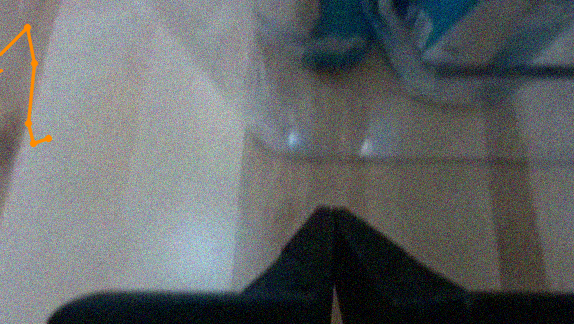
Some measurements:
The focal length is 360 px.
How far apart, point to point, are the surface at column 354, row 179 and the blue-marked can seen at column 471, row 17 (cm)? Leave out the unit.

6.3

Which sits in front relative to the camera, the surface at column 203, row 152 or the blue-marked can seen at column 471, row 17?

blue-marked can seen at column 471, row 17

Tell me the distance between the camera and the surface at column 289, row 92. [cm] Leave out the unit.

13.9

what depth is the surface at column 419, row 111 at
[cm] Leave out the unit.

13.3

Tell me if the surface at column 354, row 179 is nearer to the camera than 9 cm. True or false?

False.

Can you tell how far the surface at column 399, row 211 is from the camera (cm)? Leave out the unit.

12.3

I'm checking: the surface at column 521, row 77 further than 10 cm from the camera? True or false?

True.

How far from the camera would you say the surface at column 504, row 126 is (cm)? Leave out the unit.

13.0

